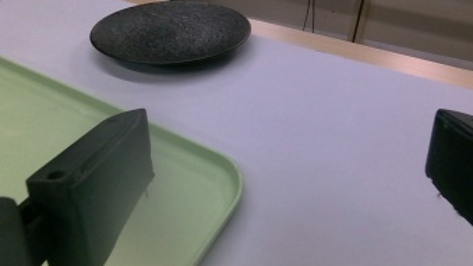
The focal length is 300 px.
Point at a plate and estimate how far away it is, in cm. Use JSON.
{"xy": [173, 32], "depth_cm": 42.9}
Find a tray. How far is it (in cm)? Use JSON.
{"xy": [29, 114], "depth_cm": 27.7}
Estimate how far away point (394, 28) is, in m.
1.30
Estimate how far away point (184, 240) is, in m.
0.19
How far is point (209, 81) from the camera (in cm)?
34.2
